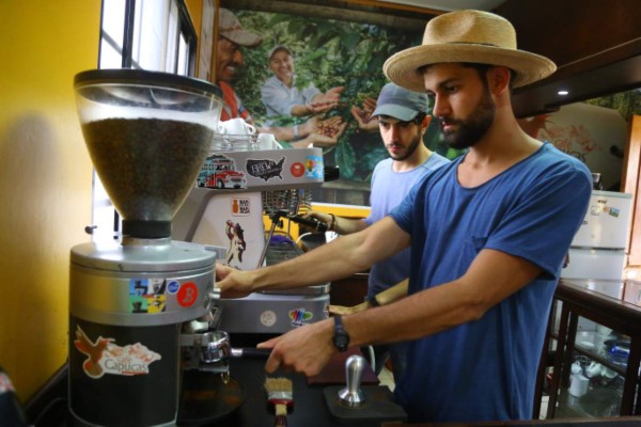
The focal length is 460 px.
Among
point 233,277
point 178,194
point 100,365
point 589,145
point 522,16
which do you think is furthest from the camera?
point 589,145

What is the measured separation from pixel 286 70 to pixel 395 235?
134 inches

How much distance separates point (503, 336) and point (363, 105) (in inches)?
148

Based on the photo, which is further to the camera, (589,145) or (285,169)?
(589,145)

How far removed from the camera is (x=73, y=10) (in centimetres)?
88

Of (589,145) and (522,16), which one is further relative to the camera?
(589,145)

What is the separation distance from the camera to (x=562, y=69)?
11.8ft

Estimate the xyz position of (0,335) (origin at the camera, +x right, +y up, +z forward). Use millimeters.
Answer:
(-474, -181, 675)

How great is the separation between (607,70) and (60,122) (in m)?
3.67

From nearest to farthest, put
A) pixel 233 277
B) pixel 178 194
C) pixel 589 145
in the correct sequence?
1. pixel 178 194
2. pixel 233 277
3. pixel 589 145

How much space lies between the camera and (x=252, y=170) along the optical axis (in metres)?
1.22

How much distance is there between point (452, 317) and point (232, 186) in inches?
25.7

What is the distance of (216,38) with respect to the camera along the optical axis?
168 inches

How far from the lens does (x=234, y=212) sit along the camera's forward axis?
1.25 metres

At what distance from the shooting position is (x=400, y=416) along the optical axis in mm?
786

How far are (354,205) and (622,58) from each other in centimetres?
245

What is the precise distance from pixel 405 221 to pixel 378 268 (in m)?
0.75

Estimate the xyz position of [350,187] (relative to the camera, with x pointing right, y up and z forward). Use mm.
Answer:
(305, 262, 4555)

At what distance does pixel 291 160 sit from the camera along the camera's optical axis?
1.21 m

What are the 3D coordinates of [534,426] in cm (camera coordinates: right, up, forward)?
(33, -33, 71)

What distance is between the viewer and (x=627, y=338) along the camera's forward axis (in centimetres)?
263

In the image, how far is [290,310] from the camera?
1178 millimetres
